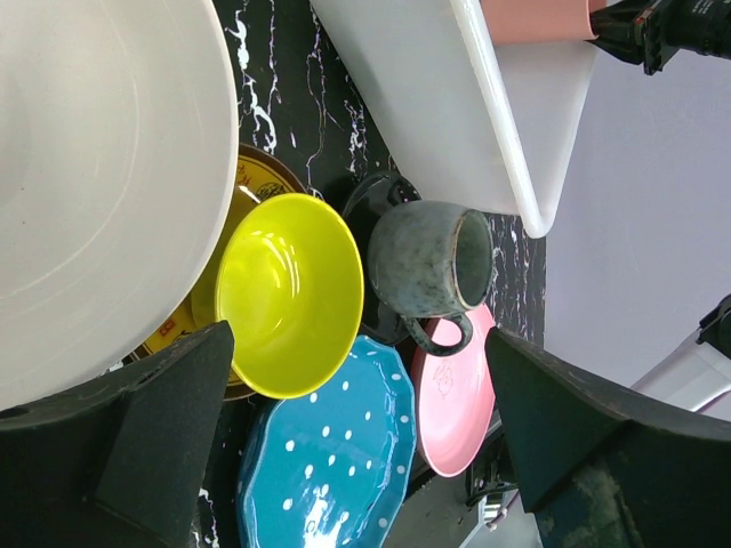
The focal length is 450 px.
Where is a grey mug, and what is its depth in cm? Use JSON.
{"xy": [430, 248], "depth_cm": 32.0}
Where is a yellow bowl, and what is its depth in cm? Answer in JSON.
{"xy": [290, 273], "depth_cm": 29.3}
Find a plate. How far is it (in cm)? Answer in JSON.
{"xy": [120, 125], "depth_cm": 16.3}
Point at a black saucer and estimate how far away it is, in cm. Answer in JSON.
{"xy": [382, 191], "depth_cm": 37.1}
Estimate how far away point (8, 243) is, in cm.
15.4
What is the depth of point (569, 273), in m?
0.85
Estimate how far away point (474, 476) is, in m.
0.57
